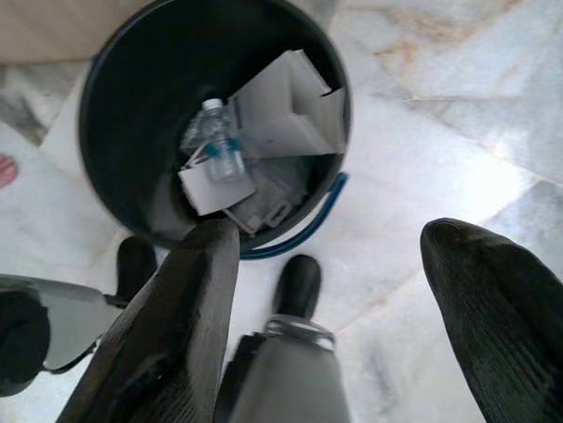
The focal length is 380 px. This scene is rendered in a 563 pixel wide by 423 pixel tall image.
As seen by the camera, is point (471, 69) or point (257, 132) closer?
point (257, 132)

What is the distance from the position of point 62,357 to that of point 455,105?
26.58 inches

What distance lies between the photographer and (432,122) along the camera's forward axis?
643mm

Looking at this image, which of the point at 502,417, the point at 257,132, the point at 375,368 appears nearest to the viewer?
the point at 502,417

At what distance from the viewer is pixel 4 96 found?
2.336 feet

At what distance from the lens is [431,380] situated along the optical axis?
61.6 centimetres

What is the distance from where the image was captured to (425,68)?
0.651 meters

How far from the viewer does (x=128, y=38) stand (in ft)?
1.304

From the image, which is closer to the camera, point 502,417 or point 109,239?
point 502,417

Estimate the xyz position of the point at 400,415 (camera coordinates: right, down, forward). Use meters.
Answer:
(0.194, 0.332, 0.616)

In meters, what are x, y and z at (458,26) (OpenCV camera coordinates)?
(0.310, -0.325, 0.654)

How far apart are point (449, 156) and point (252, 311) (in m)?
0.427

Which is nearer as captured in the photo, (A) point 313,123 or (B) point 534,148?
(A) point 313,123

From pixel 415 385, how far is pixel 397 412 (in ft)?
0.172

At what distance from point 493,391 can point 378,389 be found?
621mm

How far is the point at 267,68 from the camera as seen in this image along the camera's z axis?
0.441 m

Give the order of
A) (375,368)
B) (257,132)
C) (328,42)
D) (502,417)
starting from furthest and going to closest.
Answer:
(375,368)
(257,132)
(328,42)
(502,417)

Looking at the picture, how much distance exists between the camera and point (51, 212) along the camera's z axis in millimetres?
690

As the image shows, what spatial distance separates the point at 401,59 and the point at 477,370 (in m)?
0.674

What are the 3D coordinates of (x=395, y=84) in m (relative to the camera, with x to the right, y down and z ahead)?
(0.198, -0.221, 0.651)

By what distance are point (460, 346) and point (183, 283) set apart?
0.202 feet

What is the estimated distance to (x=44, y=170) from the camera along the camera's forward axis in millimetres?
696

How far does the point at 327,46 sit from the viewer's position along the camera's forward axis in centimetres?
38.8
